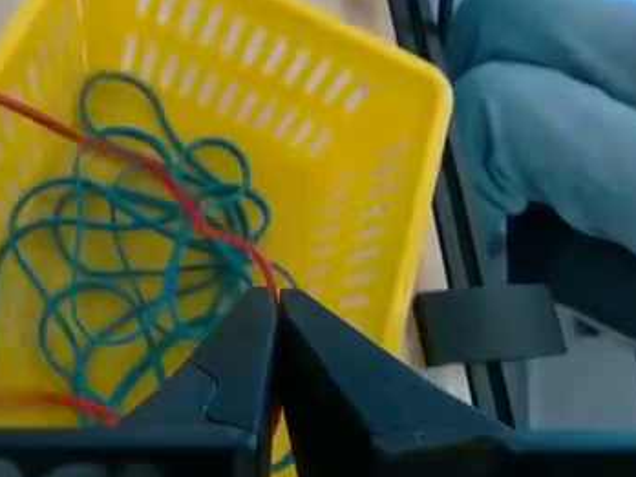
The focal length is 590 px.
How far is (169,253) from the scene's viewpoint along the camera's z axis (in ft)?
0.63

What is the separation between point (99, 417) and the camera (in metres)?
0.17

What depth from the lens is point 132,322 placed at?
0.596 ft

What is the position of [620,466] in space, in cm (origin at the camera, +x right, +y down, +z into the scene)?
(1.8, 1.4, 4.0)

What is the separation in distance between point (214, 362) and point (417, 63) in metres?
0.14

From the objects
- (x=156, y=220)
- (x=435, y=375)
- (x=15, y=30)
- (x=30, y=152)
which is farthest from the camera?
(x=435, y=375)

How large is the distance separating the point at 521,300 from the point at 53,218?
174 millimetres

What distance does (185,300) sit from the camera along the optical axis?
0.19 metres

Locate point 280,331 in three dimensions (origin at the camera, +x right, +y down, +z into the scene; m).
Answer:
(-0.006, 0.014, 0.092)

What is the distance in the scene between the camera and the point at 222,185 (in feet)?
0.67

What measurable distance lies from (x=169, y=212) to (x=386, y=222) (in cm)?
7.2

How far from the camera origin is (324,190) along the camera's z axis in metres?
0.22

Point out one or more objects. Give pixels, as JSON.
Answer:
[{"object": "red band", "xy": [190, 207]}]

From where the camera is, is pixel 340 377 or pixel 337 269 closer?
pixel 340 377

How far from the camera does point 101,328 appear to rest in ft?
0.58

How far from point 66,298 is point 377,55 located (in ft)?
0.40

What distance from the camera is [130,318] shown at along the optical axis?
0.18m

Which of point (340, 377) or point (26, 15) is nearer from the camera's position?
point (340, 377)
